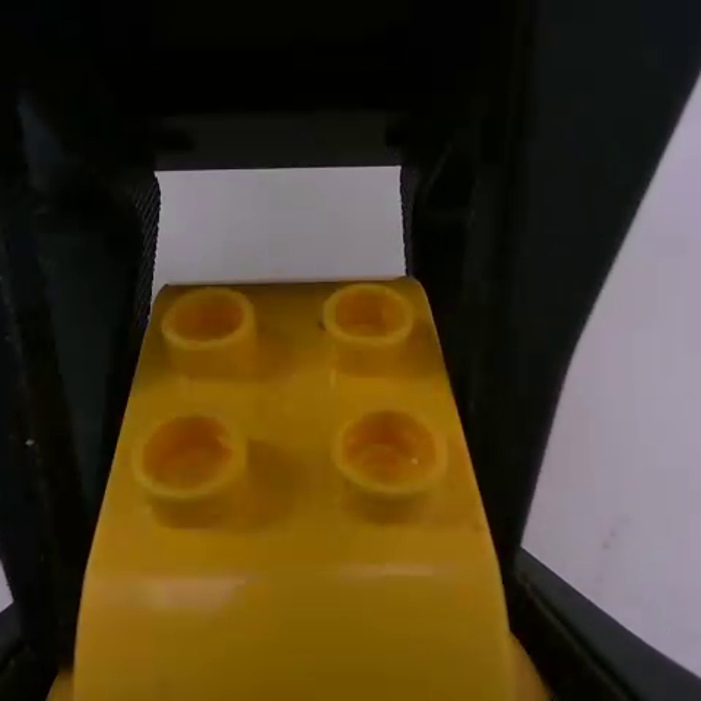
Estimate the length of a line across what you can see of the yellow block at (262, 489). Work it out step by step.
Real size ~ 3.6 cm
Edge pixels: (107, 489), (476, 489)
Size in the image = 476 - 107 = 369 px
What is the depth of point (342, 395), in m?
0.062
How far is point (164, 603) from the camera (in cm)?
4.8
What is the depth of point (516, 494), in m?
0.060
